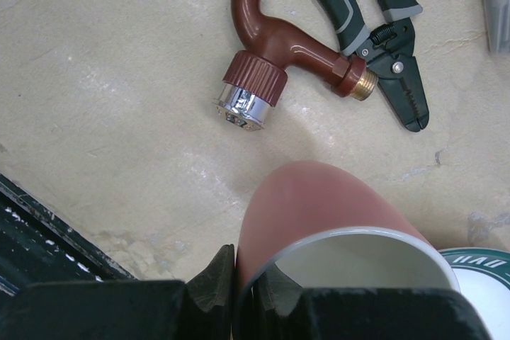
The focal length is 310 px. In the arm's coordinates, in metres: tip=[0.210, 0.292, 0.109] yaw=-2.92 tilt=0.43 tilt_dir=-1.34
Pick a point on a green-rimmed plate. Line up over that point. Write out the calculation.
Green-rimmed plate: pixel (501, 278)
Spot straight below the gripper: (245, 249)
Error right in the picture ≈ 0.193 m
Error up in the picture ≈ -0.065 m
Picture right, in the arm's axes = (cos(yaw), sin(yaw)) = (cos(-2.92), sin(-2.92)) = (-0.976, -0.220)
Picture up, in the arm's axes = (-sin(yaw), cos(yaw)) = (0.220, -0.976)
Move = error right × picture right + error up × picture up = 0.193 × (-0.976, -0.220) + (-0.065) × (0.220, -0.976) = (-0.203, 0.021) m
New position = tip + move = (0.210, 0.292) + (-0.203, 0.021) = (0.007, 0.313) m
Length of the move = √((-0.203)² + 0.021²) = 0.204 m
Lined up before the move (within 0.02 m)? 0.204 ≥ 0.02, so no
